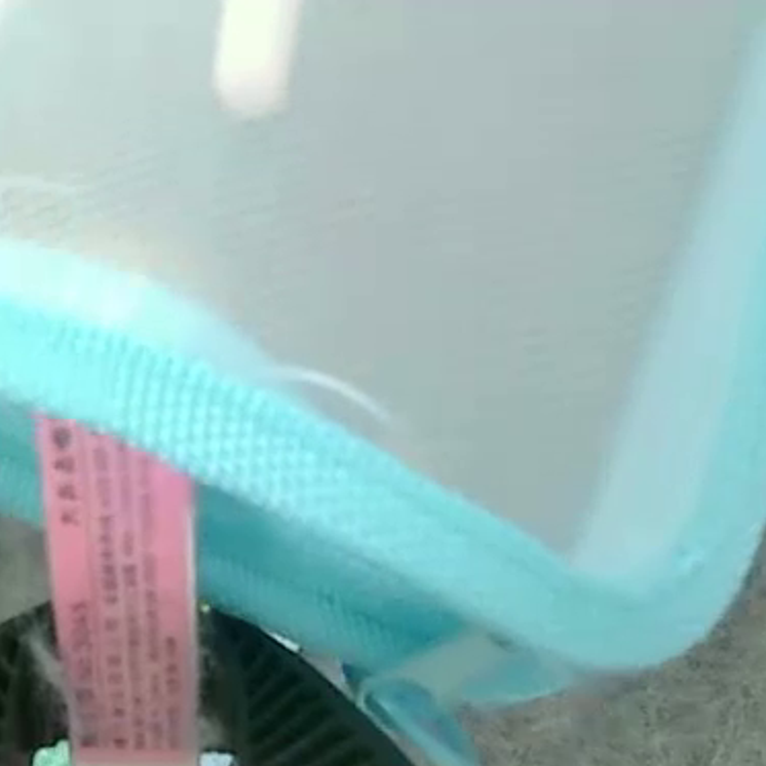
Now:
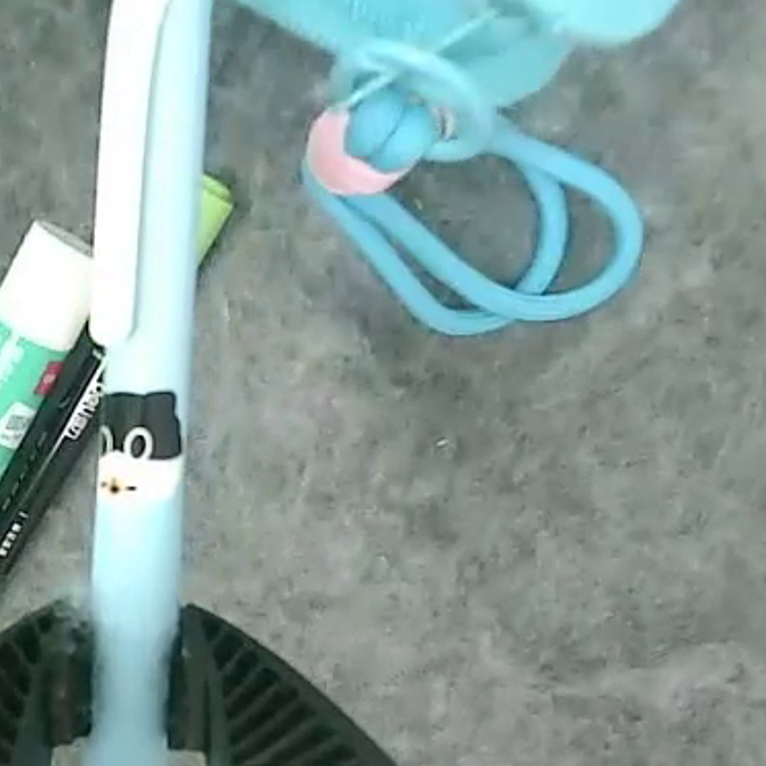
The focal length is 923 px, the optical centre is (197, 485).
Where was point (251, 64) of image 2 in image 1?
hidden
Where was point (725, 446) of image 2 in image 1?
[713, 756]
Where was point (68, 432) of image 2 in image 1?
out of view
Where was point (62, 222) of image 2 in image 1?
hidden
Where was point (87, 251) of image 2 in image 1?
hidden
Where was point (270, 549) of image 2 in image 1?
out of view
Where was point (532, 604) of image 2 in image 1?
out of view
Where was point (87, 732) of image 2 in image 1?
on the gripper
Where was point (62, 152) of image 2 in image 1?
hidden
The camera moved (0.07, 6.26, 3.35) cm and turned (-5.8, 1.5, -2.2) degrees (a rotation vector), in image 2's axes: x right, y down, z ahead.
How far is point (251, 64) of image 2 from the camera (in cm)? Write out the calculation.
In image 1: hidden, so can't triangulate
Estimated depth ≈ 20.1 cm
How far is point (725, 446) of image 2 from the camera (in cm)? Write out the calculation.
In image 1: (713, 756)
Lens distortion: small
Without the rotation = (713, 756) rotated by (5.8, -1.5, 2.2) degrees = (661, 672)
Disparity in y = 672 - 446 = 226 px
Pixels from centre = 672 - 485 = 187 px
Depth = (focal length · move down - pixels from centre · move ahead) / disparity = (923 · 6.26 - 187 · 3.35) / 226 = (5777.98 - 626.45) / 226 = 5151.53 / 226 = 22.8 cm
